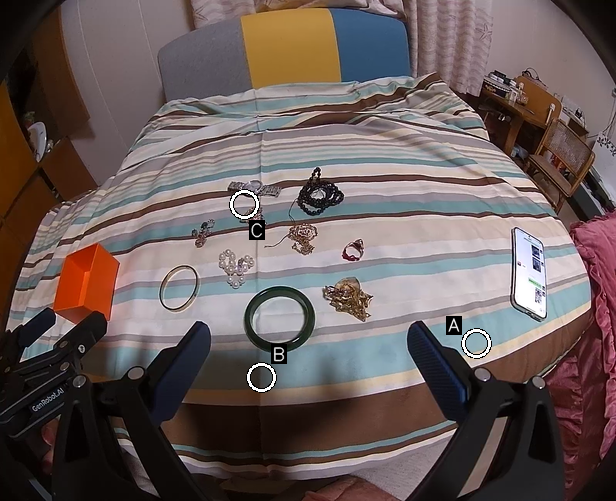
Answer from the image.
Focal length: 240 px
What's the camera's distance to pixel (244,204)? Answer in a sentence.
The estimated depth of pixel (244,204) from the camera is 13.5 in.
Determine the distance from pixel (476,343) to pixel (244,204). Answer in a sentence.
distance from pixel (476,343) to pixel (244,204) is roughly 14.3 in
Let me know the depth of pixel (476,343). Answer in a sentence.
Pixel (476,343) appears at a camera distance of 8.0 in.
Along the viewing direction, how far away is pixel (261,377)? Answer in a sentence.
The distance from the camera to pixel (261,377) comes out to 8.0 in.
